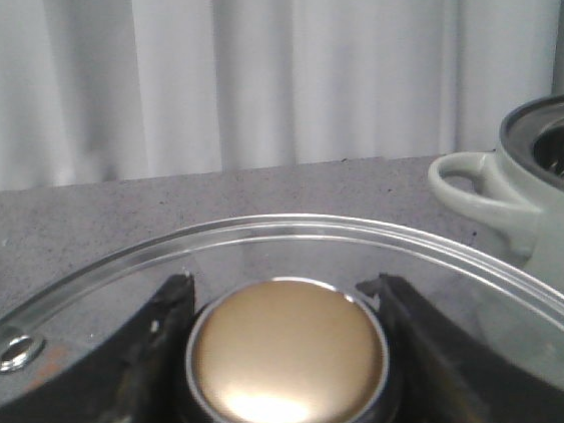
* **depth of pixel (349, 206):** 0.51 meters
* **depth of pixel (445, 142):** 0.62 meters
* **depth of pixel (246, 336):** 0.10 meters
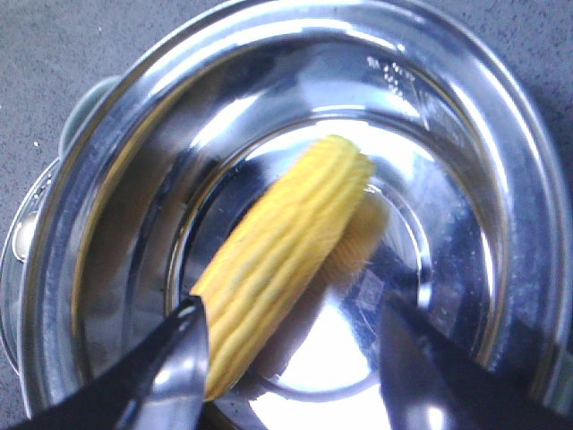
* **depth of pixel (452, 236):** 0.21 meters
* **depth of pixel (495, 409):** 0.06 meters
* **depth of pixel (139, 93):** 0.23 meters
